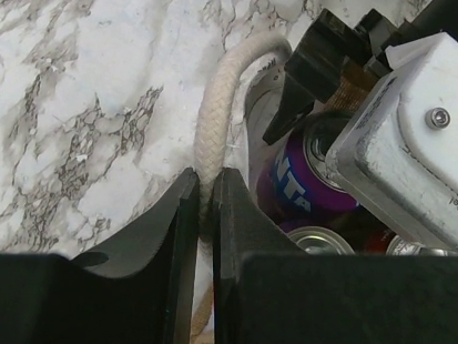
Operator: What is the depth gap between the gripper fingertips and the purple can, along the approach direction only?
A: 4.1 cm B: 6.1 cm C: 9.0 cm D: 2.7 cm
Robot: B
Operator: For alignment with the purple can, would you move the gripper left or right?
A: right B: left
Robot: A
